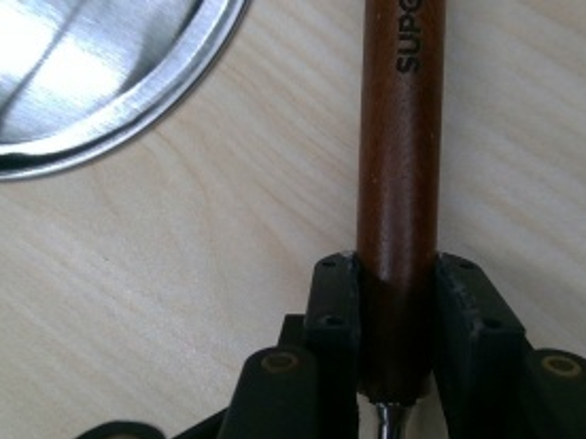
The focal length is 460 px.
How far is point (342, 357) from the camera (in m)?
0.073
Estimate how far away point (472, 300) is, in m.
0.077
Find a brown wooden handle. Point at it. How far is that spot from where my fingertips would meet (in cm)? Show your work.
Where the fingertips would meet: pixel (383, 281), depth: about 11.2 cm
Brown wooden handle: pixel (402, 22), depth: about 8.5 cm
Forward = object depth - fingertip depth = 8.5 - 11.2 = -2.7 cm
Right of the fingertips: about 0.1 cm
Down from the fingertips: about -4.9 cm
Total distance = sqrt(forward^2 + right^2 + down^2) = sqrt((-2.7)^2 + 0.1^2 + (-4.9)^2) = 5.6 cm
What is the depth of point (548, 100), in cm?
11.7
